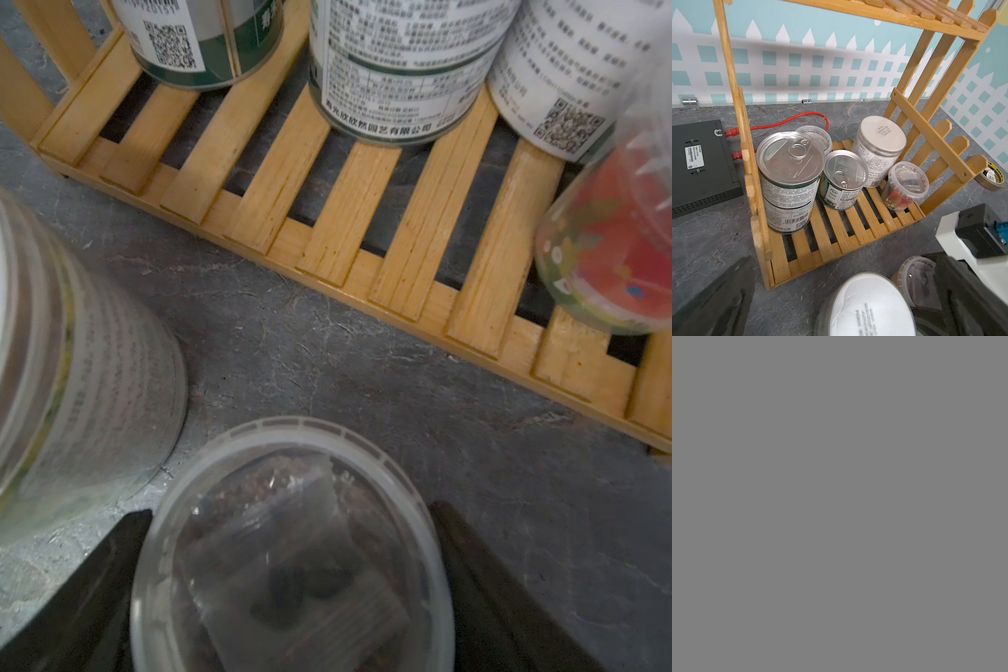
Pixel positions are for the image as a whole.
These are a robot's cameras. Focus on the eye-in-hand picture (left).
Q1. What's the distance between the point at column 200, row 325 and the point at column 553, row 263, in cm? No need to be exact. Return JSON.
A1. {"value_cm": 14}

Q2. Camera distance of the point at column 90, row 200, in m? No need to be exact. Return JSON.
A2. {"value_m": 0.17}

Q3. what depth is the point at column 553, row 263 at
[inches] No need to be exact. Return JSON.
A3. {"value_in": 6}

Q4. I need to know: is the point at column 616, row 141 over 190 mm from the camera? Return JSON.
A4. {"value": false}

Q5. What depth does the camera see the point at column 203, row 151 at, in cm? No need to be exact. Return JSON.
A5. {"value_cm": 16}

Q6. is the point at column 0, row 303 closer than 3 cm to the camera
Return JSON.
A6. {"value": false}

